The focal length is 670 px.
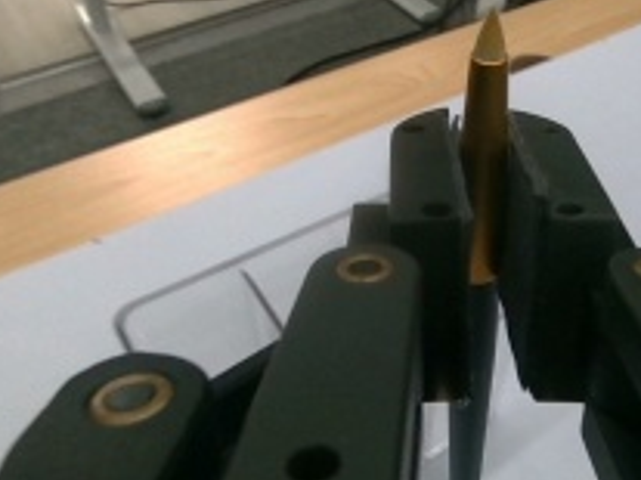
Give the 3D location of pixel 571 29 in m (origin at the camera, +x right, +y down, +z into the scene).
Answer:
(0.221, -0.187, 0.564)

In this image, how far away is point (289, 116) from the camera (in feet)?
1.64

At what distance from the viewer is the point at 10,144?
159.3 cm

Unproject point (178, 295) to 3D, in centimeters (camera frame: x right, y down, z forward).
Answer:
(-4.5, 1.8, 23.1)

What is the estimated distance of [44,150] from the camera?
5.176ft

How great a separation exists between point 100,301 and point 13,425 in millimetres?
70

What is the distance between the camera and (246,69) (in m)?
1.76

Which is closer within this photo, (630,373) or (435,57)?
(630,373)

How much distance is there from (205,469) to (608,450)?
0.155 ft

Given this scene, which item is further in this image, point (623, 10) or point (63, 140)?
point (63, 140)

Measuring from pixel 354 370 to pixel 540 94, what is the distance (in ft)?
1.46

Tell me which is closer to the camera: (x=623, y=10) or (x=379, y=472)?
(x=379, y=472)

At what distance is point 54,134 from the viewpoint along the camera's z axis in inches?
63.38

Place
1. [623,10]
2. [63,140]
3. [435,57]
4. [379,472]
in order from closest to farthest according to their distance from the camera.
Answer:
[379,472] → [435,57] → [623,10] → [63,140]

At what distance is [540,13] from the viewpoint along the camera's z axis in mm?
586

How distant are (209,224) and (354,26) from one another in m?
1.61

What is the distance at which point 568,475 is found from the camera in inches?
10.80

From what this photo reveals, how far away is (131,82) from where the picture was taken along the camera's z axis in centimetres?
166.1

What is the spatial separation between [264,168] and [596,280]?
1.277ft

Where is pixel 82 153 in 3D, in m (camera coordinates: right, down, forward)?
(-0.506, -0.189, 1.561)

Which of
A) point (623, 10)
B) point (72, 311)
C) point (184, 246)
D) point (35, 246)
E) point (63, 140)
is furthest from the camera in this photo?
point (63, 140)

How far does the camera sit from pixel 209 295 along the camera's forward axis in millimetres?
238

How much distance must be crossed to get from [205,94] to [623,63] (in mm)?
1323
